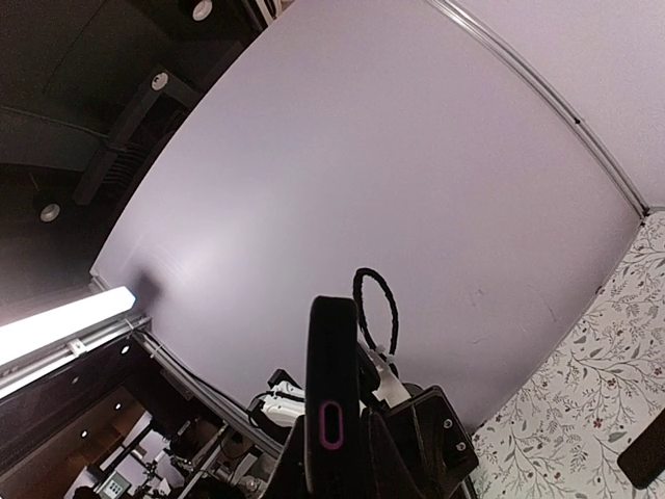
Compute the depth of the point at (129, 191) in camera coordinates.
[a] 612 cm
[b] 286 cm
b
how far away is the point at (532, 252) from the point at (56, 138)
[a] 540 cm
[b] 261 cm
b
Guess how far the point at (56, 138) is from the lens.
[a] 110 cm
[b] 177 cm
b
Measure how far the point at (582, 446) and the point at (477, 352) are from each other.
[a] 22 cm
[b] 9 cm
[c] 33 cm
[d] 14 cm
c
